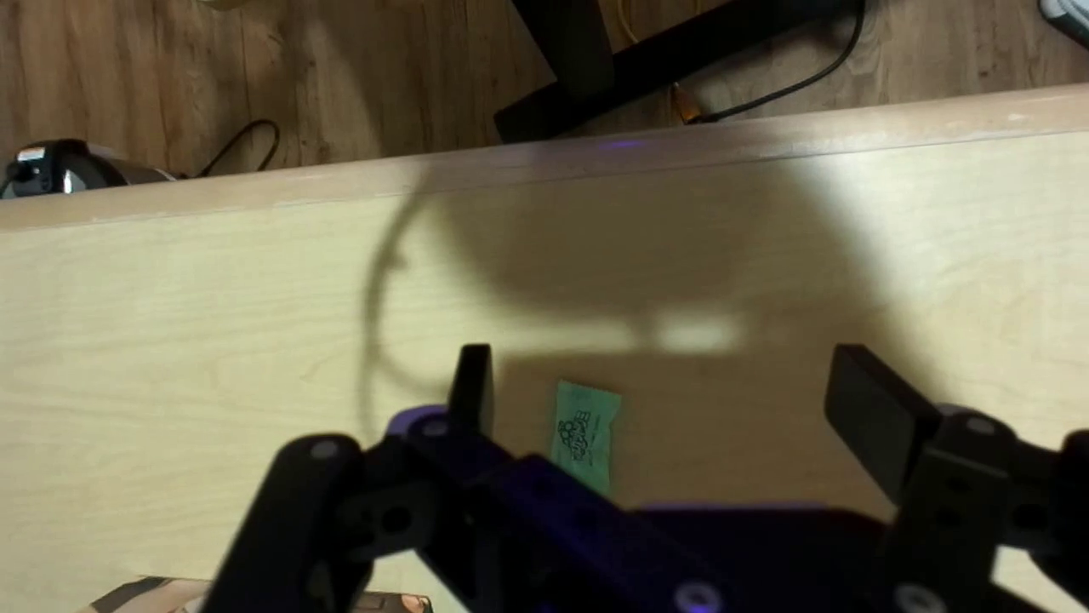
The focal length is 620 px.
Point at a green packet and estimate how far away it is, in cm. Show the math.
Location: (588, 407)
Endpoints: (553, 434), (610, 441)
Apparent size = sqrt((610 - 553)^2 + (441 - 434)^2) = 57 px
Real size ≈ 3.3 cm
Depth = focal length * real size / apparent size = 620 * 3.3 / 57 = 35.9 cm
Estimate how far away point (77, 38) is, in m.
1.242
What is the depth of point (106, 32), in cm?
122.7
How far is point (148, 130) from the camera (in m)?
1.206
